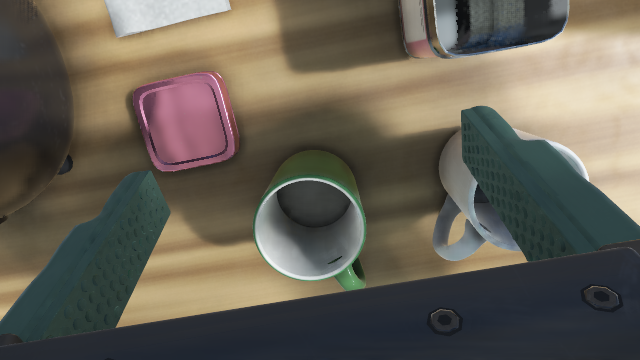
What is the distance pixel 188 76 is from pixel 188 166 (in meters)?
0.076

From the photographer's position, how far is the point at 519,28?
0.960 feet

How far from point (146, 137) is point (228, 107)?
0.244ft

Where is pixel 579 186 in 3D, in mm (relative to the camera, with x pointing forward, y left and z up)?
(95, -59, -1)

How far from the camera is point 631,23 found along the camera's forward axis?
33.8cm

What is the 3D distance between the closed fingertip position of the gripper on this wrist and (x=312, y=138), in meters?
0.221

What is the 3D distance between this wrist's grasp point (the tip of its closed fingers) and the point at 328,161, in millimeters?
181

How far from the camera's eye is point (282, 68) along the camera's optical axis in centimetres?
35.6

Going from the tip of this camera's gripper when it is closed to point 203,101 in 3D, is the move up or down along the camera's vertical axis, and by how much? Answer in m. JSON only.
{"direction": "up", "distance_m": 0.059}

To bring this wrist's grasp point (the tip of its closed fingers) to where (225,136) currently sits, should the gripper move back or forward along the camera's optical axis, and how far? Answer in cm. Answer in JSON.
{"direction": "forward", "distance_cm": 20.3}

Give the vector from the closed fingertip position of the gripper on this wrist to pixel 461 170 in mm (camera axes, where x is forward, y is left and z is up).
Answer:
(154, -108, 1)

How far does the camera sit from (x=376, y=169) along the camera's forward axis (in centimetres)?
37.8

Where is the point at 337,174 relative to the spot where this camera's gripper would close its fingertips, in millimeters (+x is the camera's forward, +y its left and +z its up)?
(152, -18, -2)

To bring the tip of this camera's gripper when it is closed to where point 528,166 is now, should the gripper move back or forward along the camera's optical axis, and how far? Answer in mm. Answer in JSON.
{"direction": "back", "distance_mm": 47}

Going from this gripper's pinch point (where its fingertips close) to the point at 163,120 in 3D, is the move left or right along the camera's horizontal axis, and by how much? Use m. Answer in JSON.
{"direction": "left", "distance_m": 0.127}

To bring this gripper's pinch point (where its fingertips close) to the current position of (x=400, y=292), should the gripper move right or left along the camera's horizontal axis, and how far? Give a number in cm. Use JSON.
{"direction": "right", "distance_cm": 1.7}

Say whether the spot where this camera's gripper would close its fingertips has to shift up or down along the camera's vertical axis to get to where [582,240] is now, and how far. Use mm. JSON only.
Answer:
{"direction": "down", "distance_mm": 18}

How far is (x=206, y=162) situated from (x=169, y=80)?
0.240 feet

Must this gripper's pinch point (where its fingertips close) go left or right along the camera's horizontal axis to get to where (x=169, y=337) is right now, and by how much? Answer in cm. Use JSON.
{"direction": "left", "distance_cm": 1.9}

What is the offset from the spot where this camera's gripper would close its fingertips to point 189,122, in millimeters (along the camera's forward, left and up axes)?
(201, 105, 43)
